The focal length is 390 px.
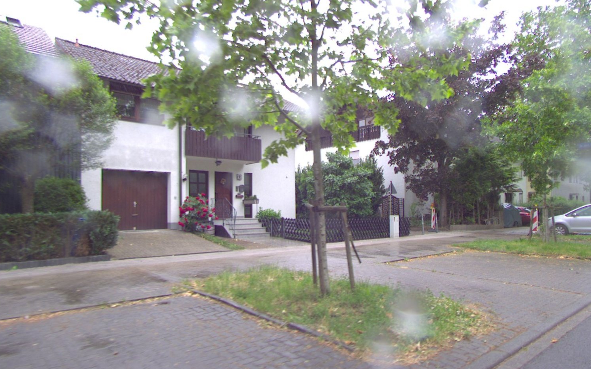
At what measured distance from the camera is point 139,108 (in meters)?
14.5

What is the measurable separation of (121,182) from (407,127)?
46.5 ft

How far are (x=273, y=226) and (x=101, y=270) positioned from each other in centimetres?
906

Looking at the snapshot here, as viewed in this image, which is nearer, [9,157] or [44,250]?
[44,250]

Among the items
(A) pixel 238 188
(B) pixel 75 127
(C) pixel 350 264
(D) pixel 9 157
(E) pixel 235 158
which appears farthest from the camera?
(A) pixel 238 188

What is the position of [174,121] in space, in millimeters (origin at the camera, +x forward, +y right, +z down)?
(6324, -1960, -966)

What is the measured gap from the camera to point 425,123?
2058 centimetres

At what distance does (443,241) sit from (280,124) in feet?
33.8

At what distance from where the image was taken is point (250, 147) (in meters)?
17.4

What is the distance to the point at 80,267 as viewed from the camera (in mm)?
8596

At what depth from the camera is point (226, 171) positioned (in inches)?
714

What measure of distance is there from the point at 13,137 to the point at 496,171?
78.1ft

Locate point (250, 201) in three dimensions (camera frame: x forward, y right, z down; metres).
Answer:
(18.00, -2.05, 0.75)

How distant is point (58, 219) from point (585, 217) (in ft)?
69.9

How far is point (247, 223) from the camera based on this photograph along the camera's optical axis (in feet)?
55.2

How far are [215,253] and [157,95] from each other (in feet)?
22.6

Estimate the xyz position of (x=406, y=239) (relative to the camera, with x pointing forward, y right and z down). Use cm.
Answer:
(1635, 466, 221)

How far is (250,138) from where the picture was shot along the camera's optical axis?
17.4m

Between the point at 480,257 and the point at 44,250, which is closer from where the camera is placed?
the point at 44,250

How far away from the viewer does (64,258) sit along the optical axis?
9.16 meters

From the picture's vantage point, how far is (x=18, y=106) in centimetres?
931

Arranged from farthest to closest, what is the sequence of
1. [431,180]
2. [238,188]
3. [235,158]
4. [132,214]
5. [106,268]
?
1. [431,180]
2. [238,188]
3. [235,158]
4. [132,214]
5. [106,268]

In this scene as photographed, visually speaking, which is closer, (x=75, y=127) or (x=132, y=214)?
(x=75, y=127)
